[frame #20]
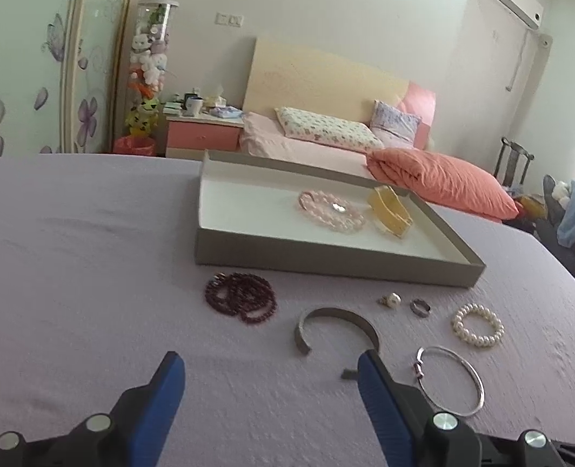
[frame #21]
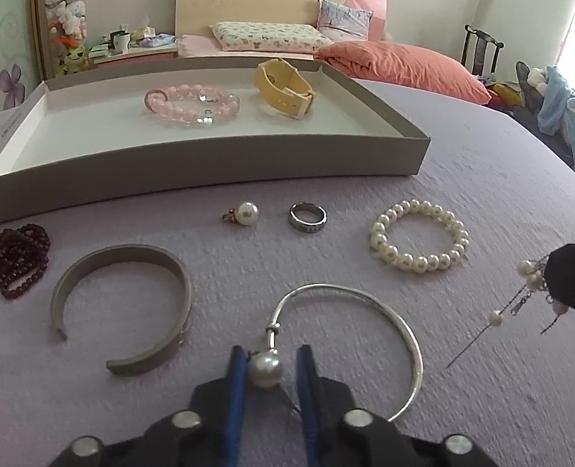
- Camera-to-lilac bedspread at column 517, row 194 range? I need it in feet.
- 0.9 feet
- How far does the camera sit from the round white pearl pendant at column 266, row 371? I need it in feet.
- 0.4 feet
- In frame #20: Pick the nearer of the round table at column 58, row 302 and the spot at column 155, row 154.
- the round table at column 58, row 302
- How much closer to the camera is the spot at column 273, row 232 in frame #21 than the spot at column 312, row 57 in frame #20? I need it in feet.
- 6.2 feet
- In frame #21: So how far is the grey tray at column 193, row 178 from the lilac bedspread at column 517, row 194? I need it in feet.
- 1.0 feet
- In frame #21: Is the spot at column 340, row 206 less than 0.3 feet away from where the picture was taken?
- nope
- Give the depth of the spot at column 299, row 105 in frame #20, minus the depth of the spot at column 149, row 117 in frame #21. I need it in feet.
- 6.4 feet
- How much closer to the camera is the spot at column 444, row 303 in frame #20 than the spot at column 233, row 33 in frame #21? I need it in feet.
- 4.1 feet
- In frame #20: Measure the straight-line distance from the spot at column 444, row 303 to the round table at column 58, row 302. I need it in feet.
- 1.2 feet
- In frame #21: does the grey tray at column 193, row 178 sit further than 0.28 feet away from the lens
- yep
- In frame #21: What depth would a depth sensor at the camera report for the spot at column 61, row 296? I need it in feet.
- 0.4 feet
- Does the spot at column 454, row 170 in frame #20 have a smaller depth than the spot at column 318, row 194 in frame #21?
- nope
